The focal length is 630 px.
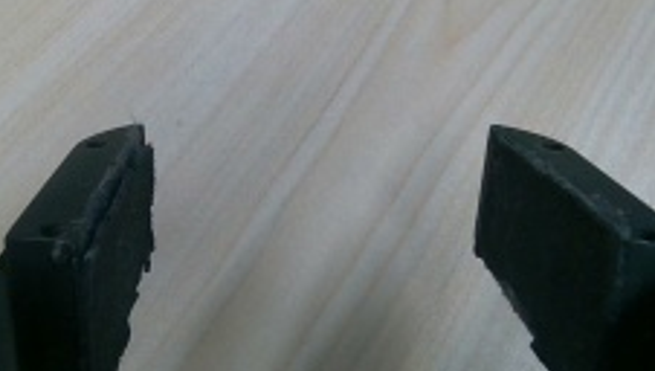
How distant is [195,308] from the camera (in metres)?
0.131

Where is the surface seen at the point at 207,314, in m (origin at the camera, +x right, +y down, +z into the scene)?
(-0.025, 0.027, 0.131)

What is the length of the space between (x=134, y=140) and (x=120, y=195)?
14 mm

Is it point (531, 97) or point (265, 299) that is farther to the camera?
point (531, 97)

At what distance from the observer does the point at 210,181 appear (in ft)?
0.462

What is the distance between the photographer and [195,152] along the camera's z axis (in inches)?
5.62

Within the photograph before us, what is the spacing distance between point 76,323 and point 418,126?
0.099 metres

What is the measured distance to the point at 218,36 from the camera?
0.505 feet

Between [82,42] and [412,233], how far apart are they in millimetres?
93

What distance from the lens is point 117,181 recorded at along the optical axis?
0.081m

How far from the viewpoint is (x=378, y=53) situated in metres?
0.156

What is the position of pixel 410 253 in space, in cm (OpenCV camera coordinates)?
(1.7, 1.4, 13.9)

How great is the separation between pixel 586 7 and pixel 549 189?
10.2cm

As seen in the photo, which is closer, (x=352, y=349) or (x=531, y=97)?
(x=352, y=349)

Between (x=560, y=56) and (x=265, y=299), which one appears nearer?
(x=265, y=299)

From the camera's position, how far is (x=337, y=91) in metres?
0.151

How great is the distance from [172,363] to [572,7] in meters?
0.130

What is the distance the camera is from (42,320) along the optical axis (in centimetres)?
6.8

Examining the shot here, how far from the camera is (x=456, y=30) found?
160 mm

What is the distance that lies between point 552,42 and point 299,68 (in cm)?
6.3

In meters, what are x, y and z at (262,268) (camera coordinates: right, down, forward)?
(-0.014, 0.017, 0.135)
